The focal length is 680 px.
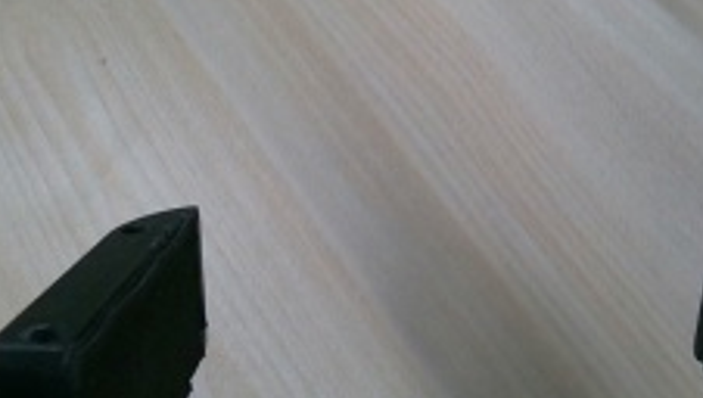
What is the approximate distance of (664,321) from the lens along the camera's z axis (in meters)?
0.14

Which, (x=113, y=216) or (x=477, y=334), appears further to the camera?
(x=113, y=216)

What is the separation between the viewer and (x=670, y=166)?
14.9 centimetres

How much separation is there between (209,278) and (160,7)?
78 millimetres

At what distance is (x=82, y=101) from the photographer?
7.45 inches

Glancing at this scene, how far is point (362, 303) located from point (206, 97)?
0.07 metres

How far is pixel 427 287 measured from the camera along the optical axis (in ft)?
0.52

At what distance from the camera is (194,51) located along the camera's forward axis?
184mm

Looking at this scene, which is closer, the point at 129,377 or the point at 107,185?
the point at 129,377

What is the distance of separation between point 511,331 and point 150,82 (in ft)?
0.38

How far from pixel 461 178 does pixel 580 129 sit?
30 mm

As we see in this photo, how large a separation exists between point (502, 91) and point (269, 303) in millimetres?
76

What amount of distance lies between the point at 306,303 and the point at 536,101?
7.3 centimetres

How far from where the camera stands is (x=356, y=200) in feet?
0.54

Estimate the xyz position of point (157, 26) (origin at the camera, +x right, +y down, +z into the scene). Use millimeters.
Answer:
(-53, -48, 189)

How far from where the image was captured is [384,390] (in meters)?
0.15

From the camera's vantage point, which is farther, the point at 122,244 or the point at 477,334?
the point at 477,334

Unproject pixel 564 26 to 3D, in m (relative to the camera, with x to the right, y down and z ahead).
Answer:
(0.052, -0.042, 0.161)

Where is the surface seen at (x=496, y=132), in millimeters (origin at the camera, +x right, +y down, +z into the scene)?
(35, -16, 161)

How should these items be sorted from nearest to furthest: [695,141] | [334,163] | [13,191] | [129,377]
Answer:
[129,377] → [695,141] → [334,163] → [13,191]

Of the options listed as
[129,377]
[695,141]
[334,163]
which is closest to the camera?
[129,377]

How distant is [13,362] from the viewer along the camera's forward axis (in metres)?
0.07

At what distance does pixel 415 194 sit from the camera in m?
0.16
